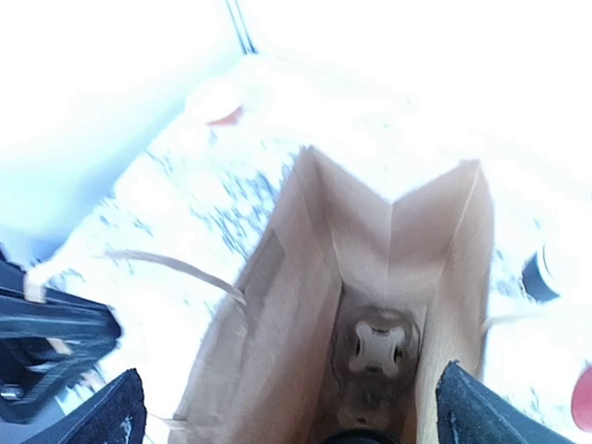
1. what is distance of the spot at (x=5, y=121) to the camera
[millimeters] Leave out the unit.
429
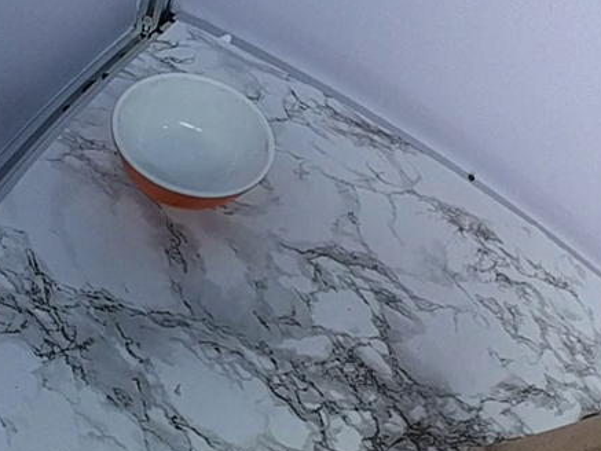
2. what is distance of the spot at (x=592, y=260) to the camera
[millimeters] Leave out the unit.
589
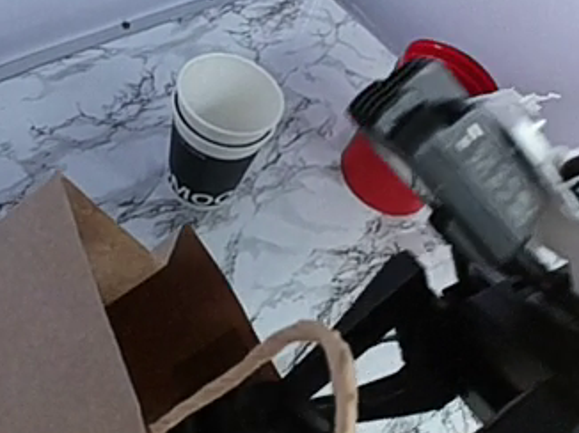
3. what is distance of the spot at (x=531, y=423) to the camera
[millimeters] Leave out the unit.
133
